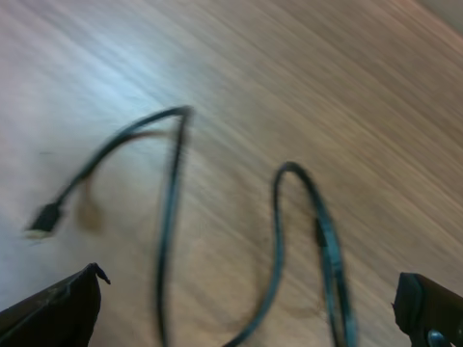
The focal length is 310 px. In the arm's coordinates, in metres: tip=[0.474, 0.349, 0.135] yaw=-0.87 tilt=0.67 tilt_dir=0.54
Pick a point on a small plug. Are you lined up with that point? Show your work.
Small plug: at (40, 229)
Where the gripper would land if lowered vertically: (229, 263)
Offset right in the picture ≈ -0.137 m
Offset up in the picture ≈ 0.022 m
Picture right, in the arm's axes = (cos(yaw), sin(yaw)) = (cos(-0.87), sin(-0.87)) = (0.645, -0.764)
Picture up, in the arm's axes = (-sin(yaw), cos(yaw)) = (0.764, 0.645)
Move = offset right · picture right + offset up · picture up = -0.137 · (0.645, -0.764) + 0.022 · (0.764, 0.645) = (-0.072, 0.119) m
Goal = tip + move = (0.474, 0.349) + (-0.072, 0.119) = (0.402, 0.468) m
Distance to move = √((-0.072)² + 0.119²) = 0.139 m
Lined up (within 0.02 m)? 0.139 ≥ 0.02, so no
